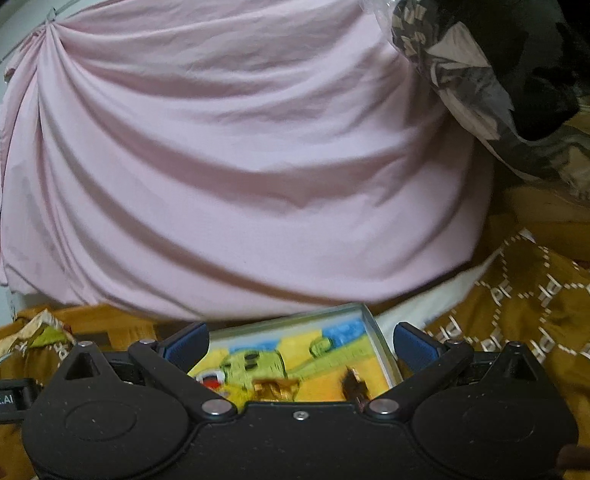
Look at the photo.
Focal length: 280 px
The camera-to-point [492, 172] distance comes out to 45.2 centimeters.
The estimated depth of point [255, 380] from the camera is 33.7 centimeters.
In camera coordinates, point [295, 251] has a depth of 45.0 centimeters.
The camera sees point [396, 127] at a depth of 48.2 centimeters.
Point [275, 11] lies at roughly 44.3 centimeters from the camera.
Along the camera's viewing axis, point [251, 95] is 49.3 centimeters out.
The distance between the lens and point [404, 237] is 44.5 centimeters.
